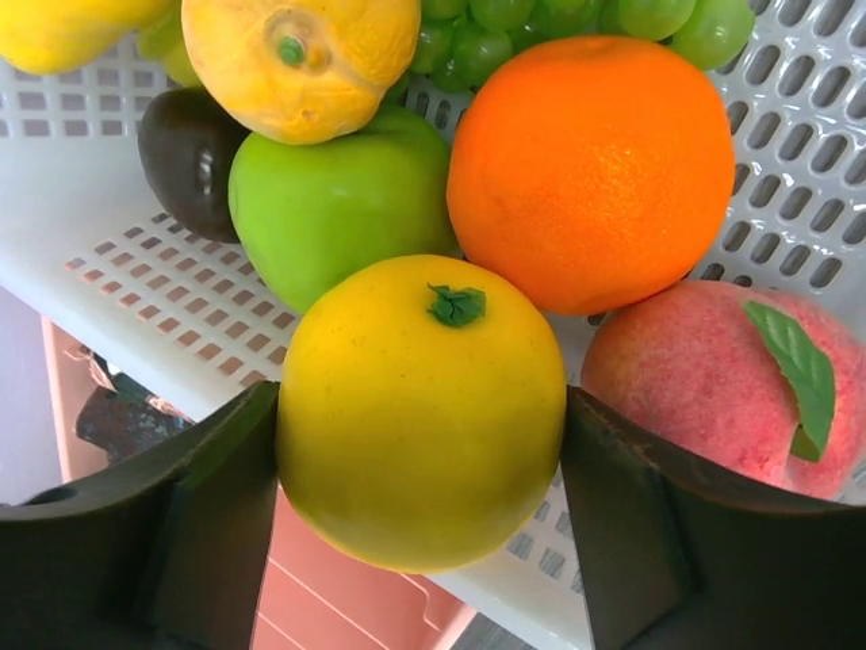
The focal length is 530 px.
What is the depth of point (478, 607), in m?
0.15
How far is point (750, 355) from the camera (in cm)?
12.4
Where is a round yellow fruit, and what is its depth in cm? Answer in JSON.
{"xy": [422, 419], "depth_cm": 10.8}
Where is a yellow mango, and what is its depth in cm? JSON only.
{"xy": [49, 37], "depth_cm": 15.2}
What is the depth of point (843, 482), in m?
0.14
